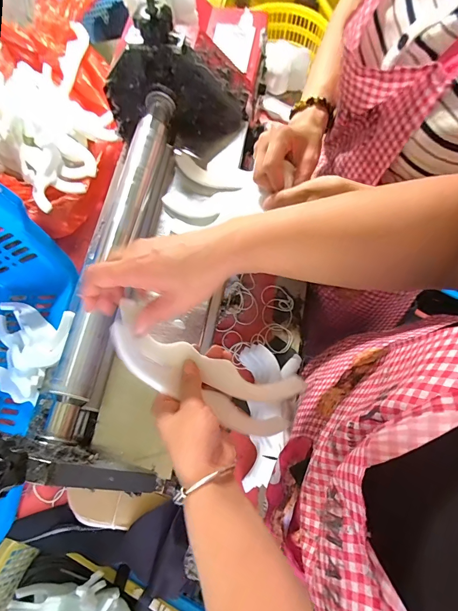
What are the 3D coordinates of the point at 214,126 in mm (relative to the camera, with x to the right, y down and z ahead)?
(-23, -249, 540)

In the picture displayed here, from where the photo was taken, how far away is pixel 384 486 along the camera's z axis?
7.33 inches

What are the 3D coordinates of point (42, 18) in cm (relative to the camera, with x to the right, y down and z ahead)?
(-35.5, -53.1, 72.6)

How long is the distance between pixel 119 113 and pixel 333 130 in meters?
0.316

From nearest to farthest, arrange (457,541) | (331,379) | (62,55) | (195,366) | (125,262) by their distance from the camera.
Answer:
(457,541) < (125,262) < (195,366) < (331,379) < (62,55)

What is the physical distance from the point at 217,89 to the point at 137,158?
148 millimetres

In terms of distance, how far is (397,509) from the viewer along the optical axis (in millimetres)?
172

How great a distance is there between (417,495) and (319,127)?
1.425ft

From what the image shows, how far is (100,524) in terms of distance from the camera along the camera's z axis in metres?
0.471

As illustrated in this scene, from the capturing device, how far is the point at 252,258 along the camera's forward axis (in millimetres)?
306

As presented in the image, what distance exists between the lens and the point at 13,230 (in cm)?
56.2

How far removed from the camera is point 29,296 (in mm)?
662

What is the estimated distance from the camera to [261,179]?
440 millimetres

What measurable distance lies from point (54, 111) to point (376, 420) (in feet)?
2.476

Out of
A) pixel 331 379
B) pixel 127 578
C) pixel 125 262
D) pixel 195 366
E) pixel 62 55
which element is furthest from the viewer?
pixel 62 55

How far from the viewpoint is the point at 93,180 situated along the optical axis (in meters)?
0.636

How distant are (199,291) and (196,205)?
219 mm

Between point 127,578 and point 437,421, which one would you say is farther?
point 127,578

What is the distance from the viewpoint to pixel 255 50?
24.00 inches

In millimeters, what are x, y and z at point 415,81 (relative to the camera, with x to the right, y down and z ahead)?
(176, -206, 369)

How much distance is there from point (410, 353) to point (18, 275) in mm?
665

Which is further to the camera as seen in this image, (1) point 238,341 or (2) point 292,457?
(1) point 238,341

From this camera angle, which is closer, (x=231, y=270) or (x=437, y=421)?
(x=437, y=421)
